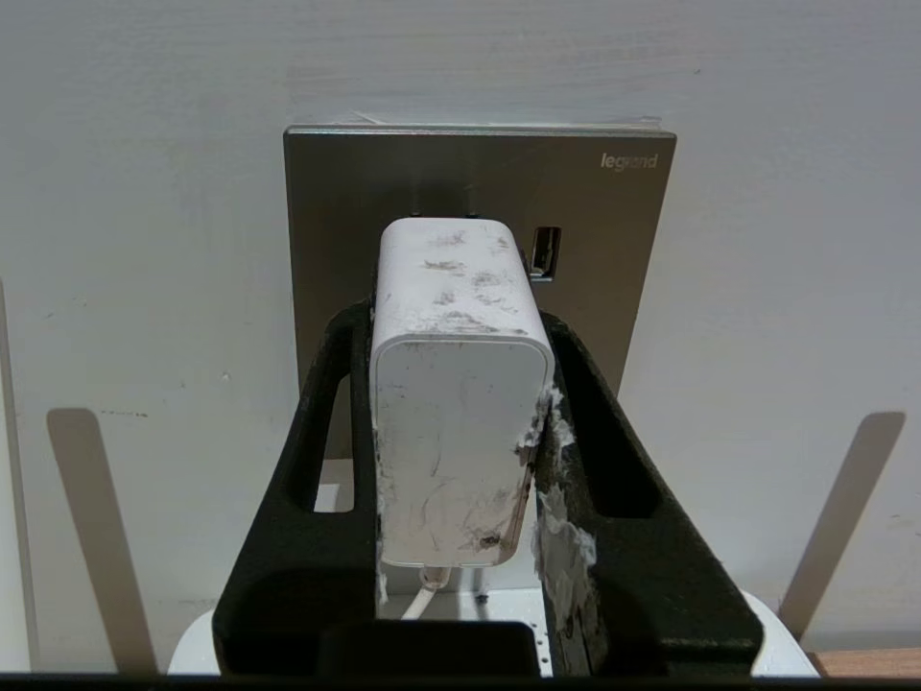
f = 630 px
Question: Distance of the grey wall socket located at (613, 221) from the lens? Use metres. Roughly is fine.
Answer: 0.14 m

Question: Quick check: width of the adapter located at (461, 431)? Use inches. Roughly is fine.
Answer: 1 in

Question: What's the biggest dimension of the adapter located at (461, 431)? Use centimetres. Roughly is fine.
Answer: 6 cm

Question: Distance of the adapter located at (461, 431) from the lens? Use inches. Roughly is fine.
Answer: 4 in

